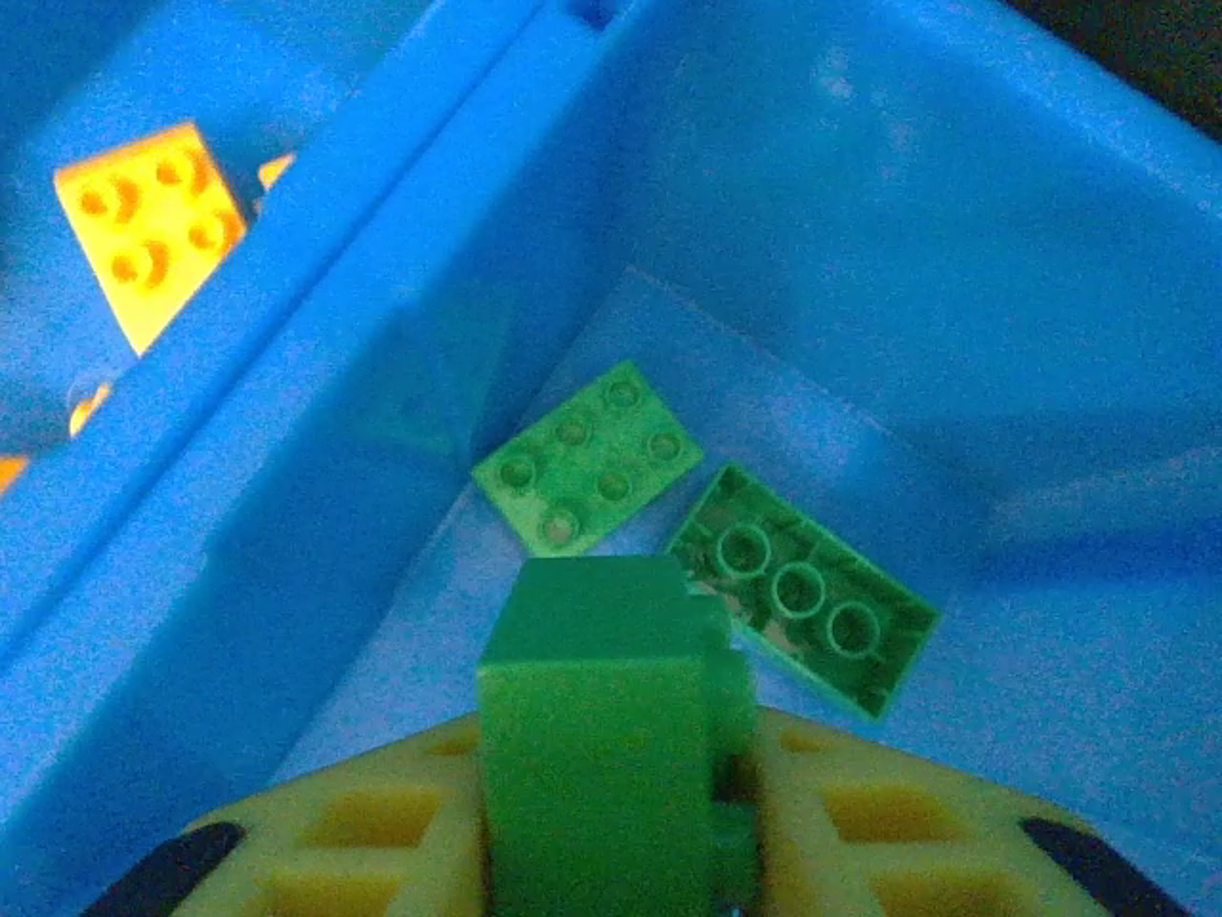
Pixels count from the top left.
Hooking the yellow lego seen at (149, 209) and towing it leftward across the picture would take it which way, toward the centre or away from the centre?
=> away from the centre
Picture a shutter sliding down over the image from the top. Which gets covered first: the yellow lego seen at (149, 209) or the green brick seen at (575, 476)?
=> the yellow lego
Flicking between left and right images of a stereo camera here, which would appear to jump less: the green brick seen at (575, 476) or the green lego seen at (617, 698)?
=> the green brick
In 'from the camera, the yellow lego seen at (149, 209) is on the ___ of the green lego seen at (617, 698)', which option is incorrect, right or left?
=> right
